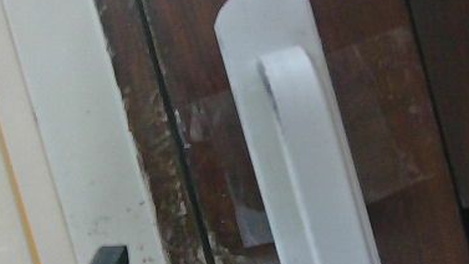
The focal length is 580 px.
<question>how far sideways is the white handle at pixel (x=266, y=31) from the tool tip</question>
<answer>left by 1 cm</answer>
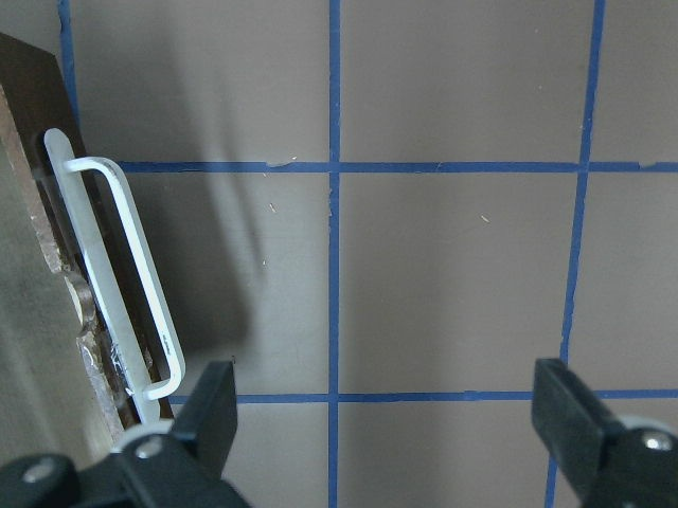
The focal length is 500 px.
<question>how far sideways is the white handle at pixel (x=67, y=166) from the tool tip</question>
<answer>left by 19 cm</answer>
